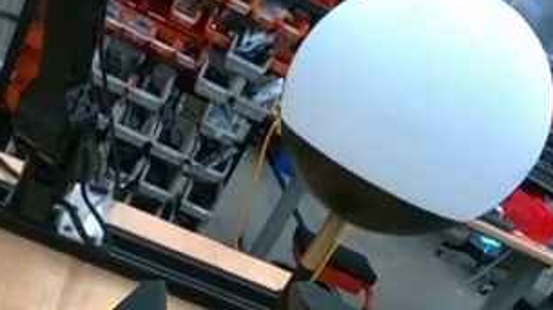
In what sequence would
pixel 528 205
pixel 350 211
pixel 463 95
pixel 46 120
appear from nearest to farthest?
pixel 463 95, pixel 350 211, pixel 46 120, pixel 528 205

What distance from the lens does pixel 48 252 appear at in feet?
1.929

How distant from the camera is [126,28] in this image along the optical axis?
2134 millimetres

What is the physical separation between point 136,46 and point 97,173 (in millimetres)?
1646

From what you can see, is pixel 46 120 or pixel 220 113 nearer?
pixel 46 120

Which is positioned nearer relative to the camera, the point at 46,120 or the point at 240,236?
the point at 46,120

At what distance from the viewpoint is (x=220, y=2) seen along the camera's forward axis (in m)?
2.148

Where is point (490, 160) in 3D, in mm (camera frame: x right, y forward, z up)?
(143, 434, -5)

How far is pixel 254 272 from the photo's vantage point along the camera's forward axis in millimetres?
790

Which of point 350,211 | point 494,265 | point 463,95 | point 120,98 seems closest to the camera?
point 463,95

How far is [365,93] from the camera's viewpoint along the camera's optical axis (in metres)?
0.433

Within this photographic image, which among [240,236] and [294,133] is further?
[240,236]

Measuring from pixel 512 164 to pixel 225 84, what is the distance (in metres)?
1.851

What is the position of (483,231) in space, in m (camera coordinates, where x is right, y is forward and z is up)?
(0.823, 2.549, -0.318)

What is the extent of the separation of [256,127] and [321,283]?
71.2 cm

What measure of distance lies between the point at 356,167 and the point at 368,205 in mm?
37

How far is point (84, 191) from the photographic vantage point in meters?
0.612

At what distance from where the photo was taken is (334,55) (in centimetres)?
45.4

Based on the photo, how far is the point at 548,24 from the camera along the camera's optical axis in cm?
523.7

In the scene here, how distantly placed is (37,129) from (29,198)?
82mm

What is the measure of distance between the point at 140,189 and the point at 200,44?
601 mm

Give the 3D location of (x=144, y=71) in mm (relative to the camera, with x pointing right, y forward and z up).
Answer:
(-503, 2186, 315)

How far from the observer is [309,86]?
46.0 cm
